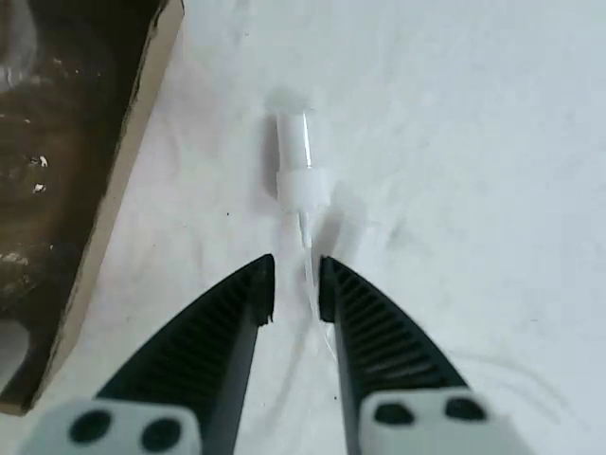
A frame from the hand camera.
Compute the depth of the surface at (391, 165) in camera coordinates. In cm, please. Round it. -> approximately 21 centimetres
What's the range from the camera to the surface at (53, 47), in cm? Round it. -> approximately 18 centimetres
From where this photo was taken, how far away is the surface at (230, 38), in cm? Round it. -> approximately 19 centimetres
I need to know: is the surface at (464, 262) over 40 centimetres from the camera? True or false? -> false
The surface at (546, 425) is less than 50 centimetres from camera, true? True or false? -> true
